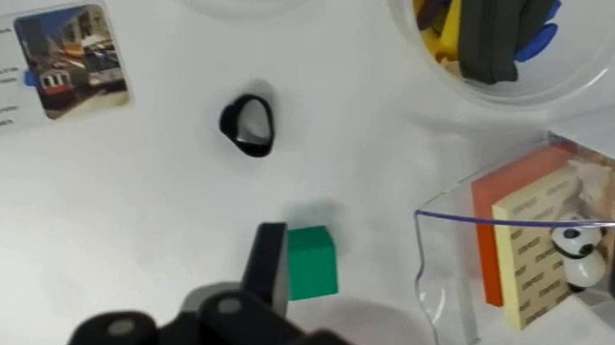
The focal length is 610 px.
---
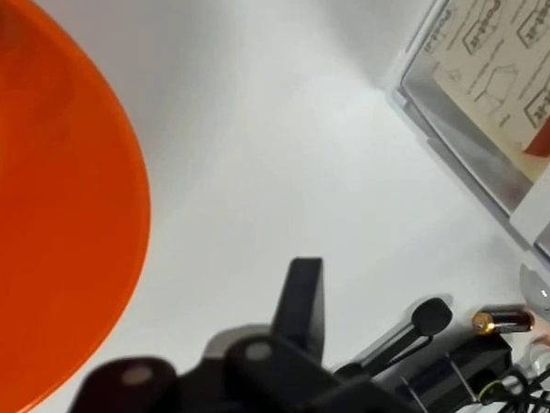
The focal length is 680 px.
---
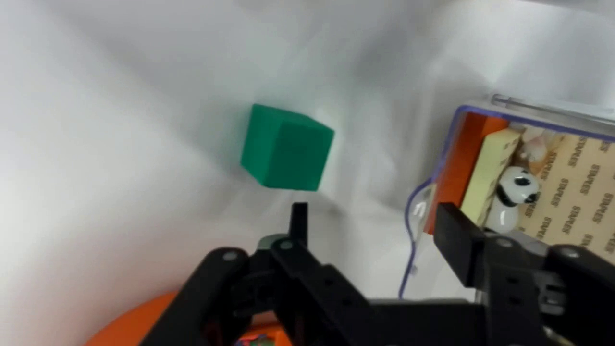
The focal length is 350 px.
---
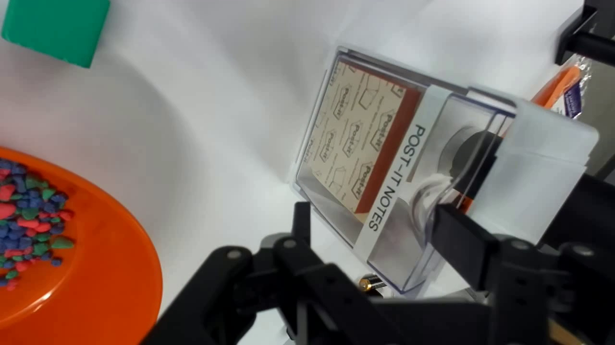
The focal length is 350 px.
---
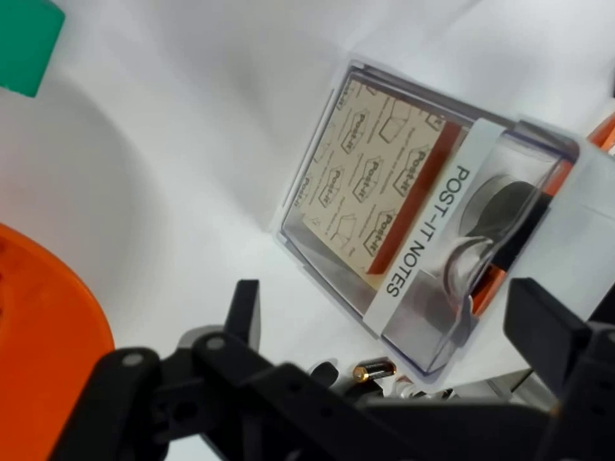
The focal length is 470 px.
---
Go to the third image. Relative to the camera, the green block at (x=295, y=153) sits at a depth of 14.7 cm.
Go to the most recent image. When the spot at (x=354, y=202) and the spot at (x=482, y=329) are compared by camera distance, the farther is the spot at (x=354, y=202).
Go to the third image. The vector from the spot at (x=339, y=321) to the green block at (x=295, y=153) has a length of 8.0 cm.
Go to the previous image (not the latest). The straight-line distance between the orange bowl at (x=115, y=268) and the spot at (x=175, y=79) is 10.9 cm.
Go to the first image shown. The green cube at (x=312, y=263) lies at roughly 32.9 cm from the camera.
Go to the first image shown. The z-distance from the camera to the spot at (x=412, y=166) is 35.4 cm.
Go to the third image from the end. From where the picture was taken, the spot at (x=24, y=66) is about 11.5 cm away.
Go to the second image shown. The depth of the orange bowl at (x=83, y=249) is 21.3 cm.
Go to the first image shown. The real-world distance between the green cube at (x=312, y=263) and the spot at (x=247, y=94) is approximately 9.7 cm.
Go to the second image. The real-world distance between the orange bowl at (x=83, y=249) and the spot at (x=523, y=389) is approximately 38.7 cm.
